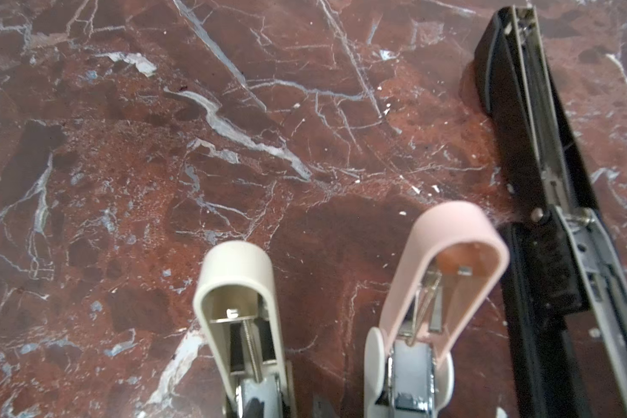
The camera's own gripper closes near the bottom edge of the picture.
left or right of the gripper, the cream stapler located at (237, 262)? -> Left.
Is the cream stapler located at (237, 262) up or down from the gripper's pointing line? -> Up.
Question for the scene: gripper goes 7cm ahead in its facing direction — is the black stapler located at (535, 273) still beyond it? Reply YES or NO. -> NO.
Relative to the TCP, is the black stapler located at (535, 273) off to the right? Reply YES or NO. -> YES.
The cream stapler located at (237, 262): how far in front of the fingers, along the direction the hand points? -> 0.6cm.
